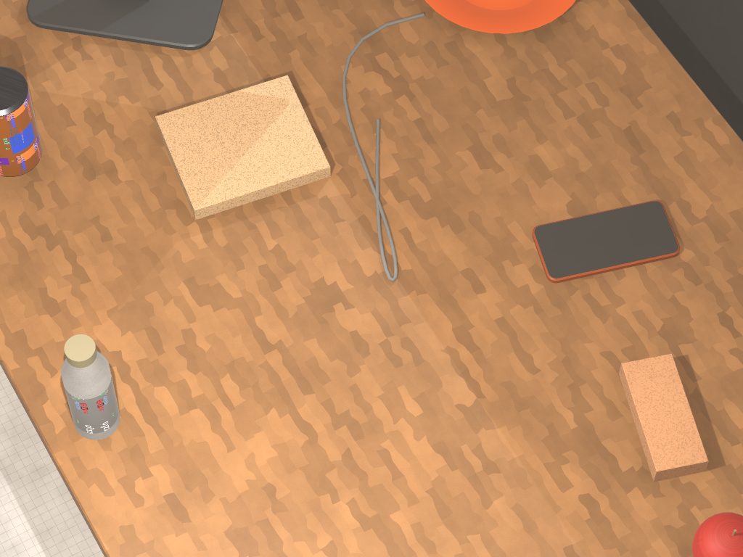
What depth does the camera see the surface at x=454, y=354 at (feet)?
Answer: 7.0ft
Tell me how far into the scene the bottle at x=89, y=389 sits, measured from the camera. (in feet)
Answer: 6.5ft
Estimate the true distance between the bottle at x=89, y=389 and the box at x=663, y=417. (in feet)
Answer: 1.9ft
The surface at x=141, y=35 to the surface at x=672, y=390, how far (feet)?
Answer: 2.4ft
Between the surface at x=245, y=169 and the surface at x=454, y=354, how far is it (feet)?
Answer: 1.0ft
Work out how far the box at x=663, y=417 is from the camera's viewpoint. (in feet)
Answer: 6.8ft
